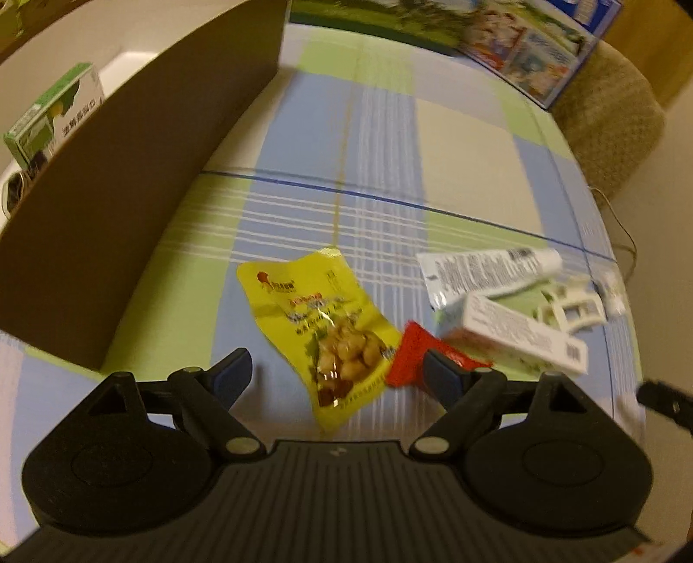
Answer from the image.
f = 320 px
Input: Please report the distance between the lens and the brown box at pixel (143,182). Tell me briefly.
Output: Depth: 14.9 centimetres.
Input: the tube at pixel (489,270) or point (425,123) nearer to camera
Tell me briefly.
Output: The nearer one is the tube at pixel (489,270).
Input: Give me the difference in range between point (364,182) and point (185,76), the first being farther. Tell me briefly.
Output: Something like 11.1 centimetres.
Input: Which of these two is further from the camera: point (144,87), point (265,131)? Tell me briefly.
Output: My answer is point (265,131).
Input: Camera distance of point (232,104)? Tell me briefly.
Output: About 22.6 centimetres.
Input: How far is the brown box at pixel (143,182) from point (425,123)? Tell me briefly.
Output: Somewhere around 27.9 centimetres.
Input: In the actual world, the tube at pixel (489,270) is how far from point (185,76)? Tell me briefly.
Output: approx 24.7 centimetres
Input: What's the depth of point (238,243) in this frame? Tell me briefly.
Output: I'd estimate 20.7 centimetres.
